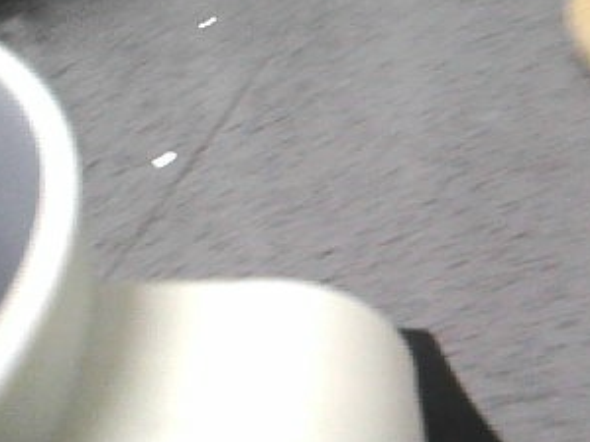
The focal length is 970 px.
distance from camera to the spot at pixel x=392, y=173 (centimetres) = 30.0
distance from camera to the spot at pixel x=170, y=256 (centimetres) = 27.9
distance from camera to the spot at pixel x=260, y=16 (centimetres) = 39.7
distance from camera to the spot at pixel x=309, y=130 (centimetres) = 32.5
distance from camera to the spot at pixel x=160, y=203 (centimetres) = 29.9
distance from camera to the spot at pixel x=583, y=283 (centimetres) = 25.3
